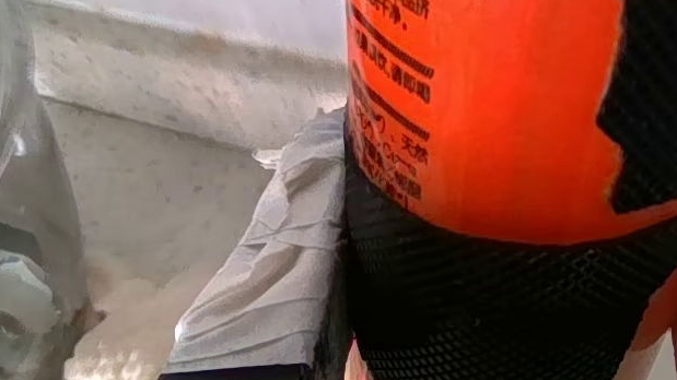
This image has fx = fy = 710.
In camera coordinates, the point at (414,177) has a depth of 88 millimeters.
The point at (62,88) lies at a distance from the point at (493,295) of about 250 millimeters.
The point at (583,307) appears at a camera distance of 88 millimeters.
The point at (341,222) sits 110 millimeters from the camera.
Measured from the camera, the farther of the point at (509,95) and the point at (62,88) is the point at (62,88).
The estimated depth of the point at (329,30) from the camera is 216 millimeters.
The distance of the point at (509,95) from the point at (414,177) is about 19 millimeters.
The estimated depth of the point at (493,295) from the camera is 90 millimeters.
